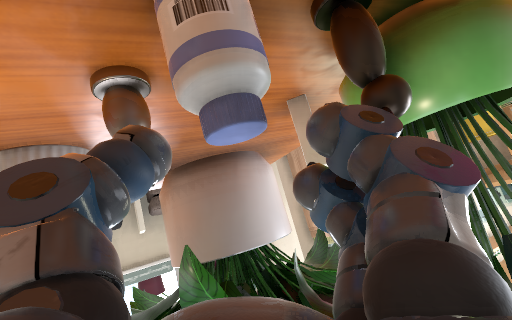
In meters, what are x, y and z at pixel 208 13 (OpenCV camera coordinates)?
(-0.017, -0.052, 0.095)

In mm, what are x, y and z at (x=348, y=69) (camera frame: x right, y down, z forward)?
(48, -47, 139)

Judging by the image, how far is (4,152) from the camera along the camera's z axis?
0.209 meters

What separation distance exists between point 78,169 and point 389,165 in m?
0.088

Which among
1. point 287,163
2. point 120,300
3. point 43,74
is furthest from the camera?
point 287,163

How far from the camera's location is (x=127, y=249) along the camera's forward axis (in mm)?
1750

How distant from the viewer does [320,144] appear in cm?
9.8

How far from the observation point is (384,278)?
0.050 m

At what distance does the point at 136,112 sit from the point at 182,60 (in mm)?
74

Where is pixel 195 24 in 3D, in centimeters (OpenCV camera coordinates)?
(-2.1, -4.8, 9.4)

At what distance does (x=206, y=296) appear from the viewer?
0.878ft

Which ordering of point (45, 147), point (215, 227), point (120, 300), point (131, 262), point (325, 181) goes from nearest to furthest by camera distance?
point (120, 300)
point (325, 181)
point (45, 147)
point (215, 227)
point (131, 262)

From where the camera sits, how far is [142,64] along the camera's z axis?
0.520 ft

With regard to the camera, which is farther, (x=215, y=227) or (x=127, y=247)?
(x=127, y=247)

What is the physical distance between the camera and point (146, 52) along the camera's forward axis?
0.150 metres

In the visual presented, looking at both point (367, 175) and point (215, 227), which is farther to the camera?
point (215, 227)

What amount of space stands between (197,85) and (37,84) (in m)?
0.118

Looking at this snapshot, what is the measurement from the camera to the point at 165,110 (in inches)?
8.77

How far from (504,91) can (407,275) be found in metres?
0.225

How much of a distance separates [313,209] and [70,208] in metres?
0.087

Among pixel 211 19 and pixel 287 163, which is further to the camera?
pixel 287 163

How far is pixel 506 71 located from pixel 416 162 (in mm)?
125

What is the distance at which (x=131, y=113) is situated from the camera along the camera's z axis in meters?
0.152
